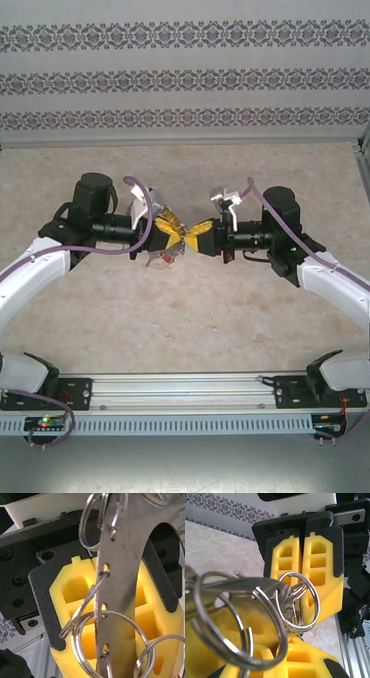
Please tell me the depth of point x=153, y=573 as seen from the camera. Answer: 11.7 centimetres.
Which one's nearer, point x=51, y=511 or point x=148, y=568? Answer: Point x=148, y=568.
I want to know how far point x=60, y=667 is from the camera. Answer: 10.8 centimetres.
Need depth of point x=40, y=651 from the camera. Answer: 72.9 centimetres.
